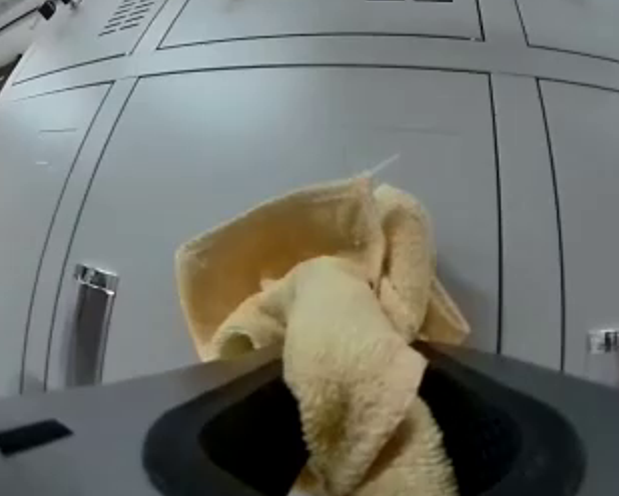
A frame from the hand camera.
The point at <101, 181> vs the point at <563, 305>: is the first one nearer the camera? No.
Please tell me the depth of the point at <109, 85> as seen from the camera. 8.7 inches.
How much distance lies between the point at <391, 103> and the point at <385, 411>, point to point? 5.8 inches.
